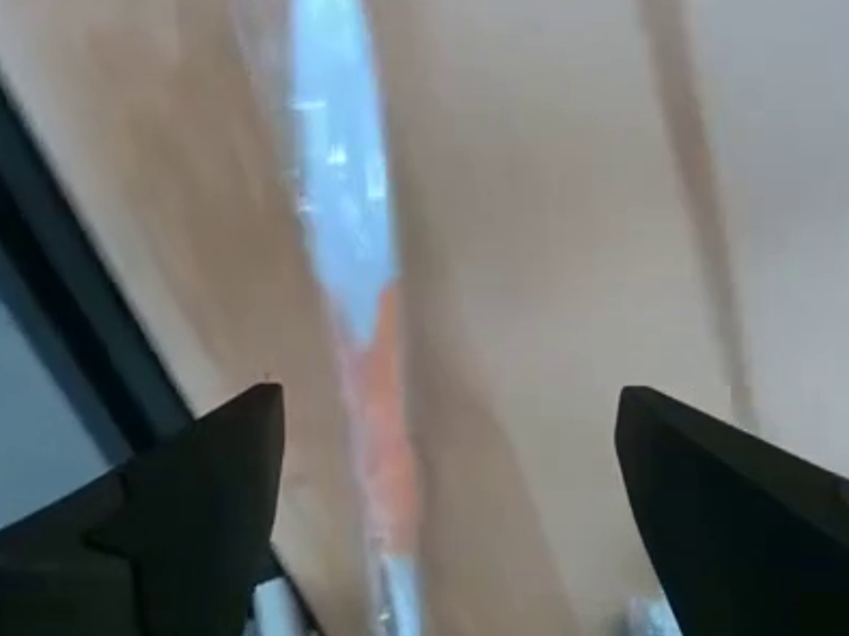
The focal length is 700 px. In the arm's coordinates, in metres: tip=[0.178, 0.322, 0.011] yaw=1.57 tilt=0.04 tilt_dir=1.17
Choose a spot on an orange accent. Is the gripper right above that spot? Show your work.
Orange accent: at (388, 455)
Spot straight below the gripper: (440, 354)
Offset right in the image ≈ -0.009 m
Offset up in the image ≈ -0.022 m
Image right, in the arm's axes = (cos(yaw), sin(yaw)) = (cos(1.57), sin(1.57)) = (0.001, 1.000)
Image up, in the arm's axes = (-sin(yaw), cos(yaw)) = (-1.000, 0.001)
Move = offset right · image right + offset up · image up = -0.009 · (0.001, 1.000) + (-0.022) · (-1.000, 0.001) = (0.022, -0.009) m
Target = tip + move = (0.178, 0.322) + (0.022, -0.009) = (0.200, 0.313) m
Length of the move = √(0.022² + (-0.009)²) = 0.024 m
Lined up (within 0.02 m)? 0.024 ≥ 0.02, so no
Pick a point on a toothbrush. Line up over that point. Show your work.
Toothbrush: at (335, 98)
Spot straight below the gripper: (440, 354)
Offset right in the image ≈ -0.018 m
Offset up in the image ≈ 0.045 m
Image right, in the arm's axes = (cos(yaw), sin(yaw)) = (cos(1.57), sin(1.57)) = (0.001, 1.000)
Image up, in the arm's axes = (-sin(yaw), cos(yaw)) = (-1.000, 0.001)
Move = offset right · image right + offset up · image up = -0.018 · (0.001, 1.000) + 0.045 · (-1.000, 0.001) = (-0.045, -0.018) m
Target = tip + move = (0.178, 0.322) + (-0.045, -0.018) = (0.133, 0.304) m
Length of the move = √((-0.045)² + (-0.018)²) = 0.048 m
Lined up before the move (within 0.02 m)? 0.048 ≥ 0.02, so no
